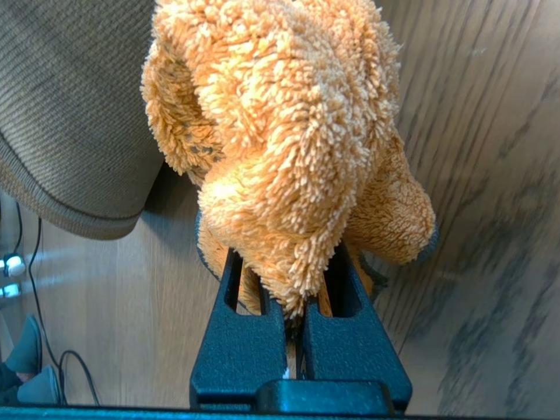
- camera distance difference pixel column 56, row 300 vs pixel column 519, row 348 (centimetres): 61.2
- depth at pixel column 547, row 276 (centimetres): 17.2
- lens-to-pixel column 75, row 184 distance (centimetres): 25.7
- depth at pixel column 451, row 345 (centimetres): 20.6
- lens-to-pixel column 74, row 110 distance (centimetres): 21.5
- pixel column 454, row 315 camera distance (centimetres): 20.3
